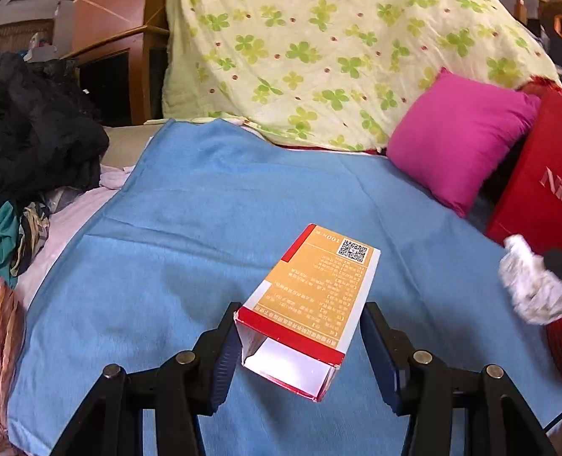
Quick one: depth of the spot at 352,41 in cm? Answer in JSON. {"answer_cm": 78.4}
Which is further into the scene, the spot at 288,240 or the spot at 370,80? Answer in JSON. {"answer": "spot at 370,80"}
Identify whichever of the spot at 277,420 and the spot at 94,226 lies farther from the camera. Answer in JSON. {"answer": "spot at 94,226"}
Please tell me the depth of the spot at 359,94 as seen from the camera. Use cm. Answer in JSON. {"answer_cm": 85.5}
